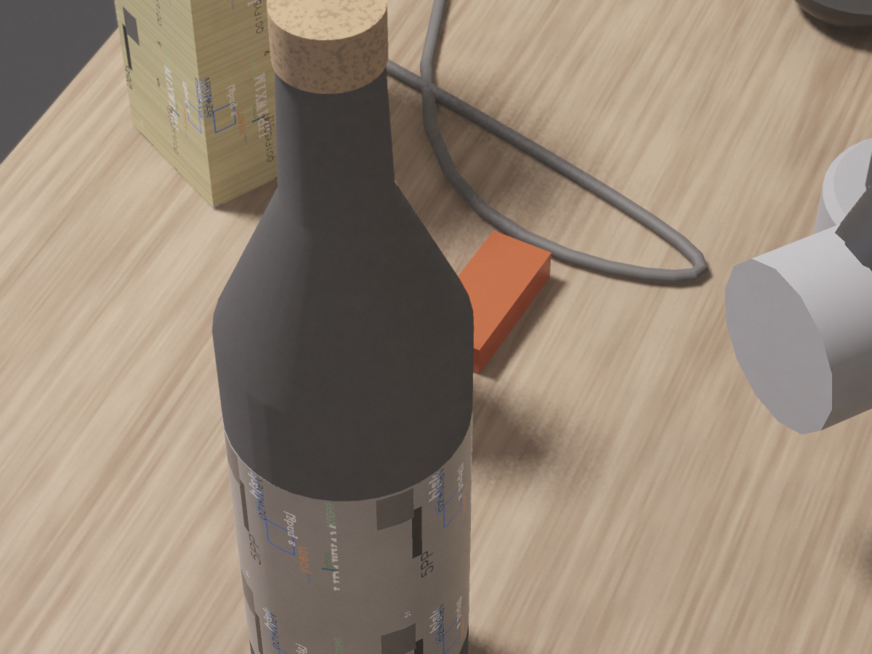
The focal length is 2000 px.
I'm checking: the block at (x=501, y=289) further than 600 millimetres from the camera?
yes

From where this photo was taken, how far away is the bottle at (x=345, y=370)?
Around 549 millimetres.

What's the camera's distance to pixel (x=749, y=103)?
Its depth is about 933 millimetres.

depth from camera for pixel (x=732, y=360)
It's roughly 822 millimetres from the lens.

Which lies at the greater depth: pixel (x=197, y=424) or pixel (x=423, y=653)?
Pixel (x=197, y=424), by depth.

